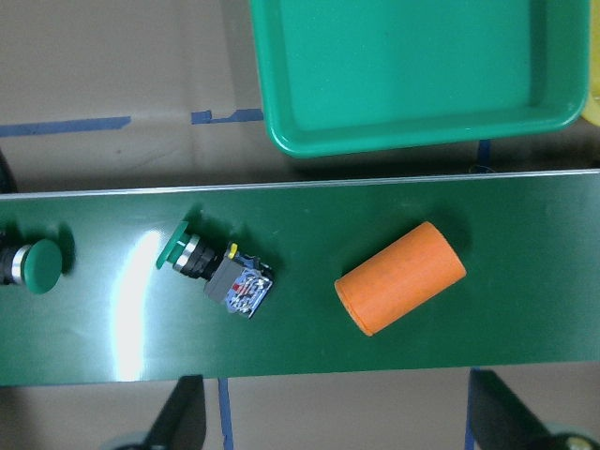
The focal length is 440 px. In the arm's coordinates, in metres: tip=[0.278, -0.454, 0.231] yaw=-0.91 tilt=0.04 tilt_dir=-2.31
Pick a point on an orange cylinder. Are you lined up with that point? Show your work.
Orange cylinder: pixel (413, 269)
Where the gripper would land: (316, 268)
Offset right in the image ≈ 0.065 m
Offset up in the image ≈ 0.004 m
Image right, in the arm's axes = (cos(yaw), sin(yaw)) = (cos(-0.91), sin(-0.91)) = (0.614, -0.790)
Image up, in the arm's axes = (-sin(yaw), cos(yaw)) = (0.790, 0.614)
Move = offset right × image right + offset up × image up = 0.065 × (0.614, -0.790) + 0.004 × (0.790, 0.614) = (0.043, -0.049) m
Goal = tip + move = (0.278, -0.454) + (0.043, -0.049) = (0.321, -0.503) m
Length of the move = √(0.043² + (-0.049)²) = 0.065 m
Lined up (within 0.02 m)? 0.065 ≥ 0.02, so no
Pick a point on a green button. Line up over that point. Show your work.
Green button: pixel (42, 266)
Where the gripper would land: (316, 268)
Offset right in the image ≈ -0.191 m
Offset up in the image ≈ 0.012 m
Image right, in the arm's axes = (cos(yaw), sin(yaw)) = (cos(-0.91), sin(-0.91)) = (0.614, -0.790)
Image up, in the arm's axes = (-sin(yaw), cos(yaw)) = (0.790, 0.614)
Move = offset right × image right + offset up × image up = -0.191 × (0.614, -0.790) + 0.012 × (0.790, 0.614) = (-0.108, 0.158) m
Goal = tip + move = (0.278, -0.454) + (-0.108, 0.158) = (0.170, -0.296) m
Length of the move = √((-0.108)² + 0.158²) = 0.191 m
Lined up to begin with (within 0.02 m)? 0.191 ≥ 0.02, so no
